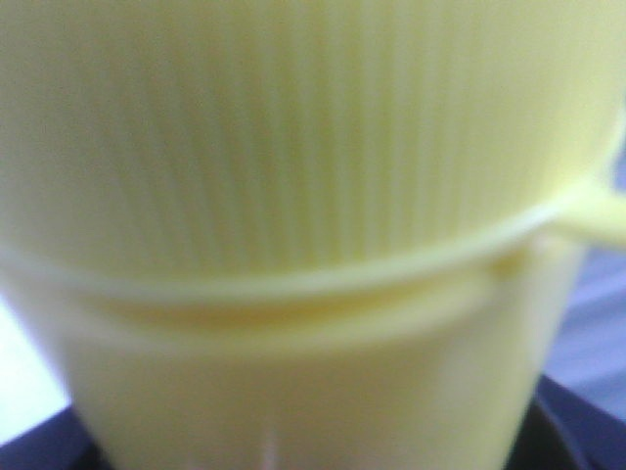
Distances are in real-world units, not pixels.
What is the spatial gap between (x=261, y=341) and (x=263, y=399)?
0.109ft

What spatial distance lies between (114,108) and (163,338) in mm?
41

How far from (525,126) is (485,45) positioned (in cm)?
5.1

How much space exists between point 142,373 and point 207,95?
47 mm

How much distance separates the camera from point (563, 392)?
0.08m

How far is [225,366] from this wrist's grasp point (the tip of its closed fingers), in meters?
0.03

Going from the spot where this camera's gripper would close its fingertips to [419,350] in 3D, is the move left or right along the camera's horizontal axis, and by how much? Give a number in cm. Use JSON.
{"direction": "right", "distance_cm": 3.0}

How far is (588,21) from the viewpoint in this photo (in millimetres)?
179

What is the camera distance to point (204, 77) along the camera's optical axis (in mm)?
72

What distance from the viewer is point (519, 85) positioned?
0.17 m

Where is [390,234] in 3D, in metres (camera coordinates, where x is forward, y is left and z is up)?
(0.100, -0.017, -0.002)

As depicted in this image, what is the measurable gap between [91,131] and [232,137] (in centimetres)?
2.4

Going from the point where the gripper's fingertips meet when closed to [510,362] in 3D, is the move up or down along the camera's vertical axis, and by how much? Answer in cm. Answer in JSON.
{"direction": "down", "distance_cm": 2.8}

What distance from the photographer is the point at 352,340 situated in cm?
9.9

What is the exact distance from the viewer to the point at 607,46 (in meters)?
0.19

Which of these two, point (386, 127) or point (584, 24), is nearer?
point (386, 127)

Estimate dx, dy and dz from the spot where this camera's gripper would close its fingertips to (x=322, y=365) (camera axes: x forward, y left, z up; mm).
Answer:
(23, -1, -9)

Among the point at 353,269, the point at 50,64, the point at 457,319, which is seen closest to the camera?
the point at 50,64

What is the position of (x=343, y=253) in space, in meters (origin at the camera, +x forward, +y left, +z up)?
(0.092, -0.006, -0.006)

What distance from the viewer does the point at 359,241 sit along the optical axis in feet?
0.30

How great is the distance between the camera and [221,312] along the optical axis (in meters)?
0.10

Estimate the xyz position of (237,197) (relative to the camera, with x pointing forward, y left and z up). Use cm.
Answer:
(8.2, 1.2, 0.5)

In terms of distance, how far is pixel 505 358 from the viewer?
20.8 centimetres

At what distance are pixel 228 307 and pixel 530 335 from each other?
0.23 m

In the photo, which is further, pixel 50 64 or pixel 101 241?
pixel 101 241

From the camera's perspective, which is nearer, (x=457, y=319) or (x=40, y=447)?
(x=40, y=447)

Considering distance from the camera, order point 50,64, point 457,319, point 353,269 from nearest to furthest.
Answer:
point 50,64 < point 353,269 < point 457,319
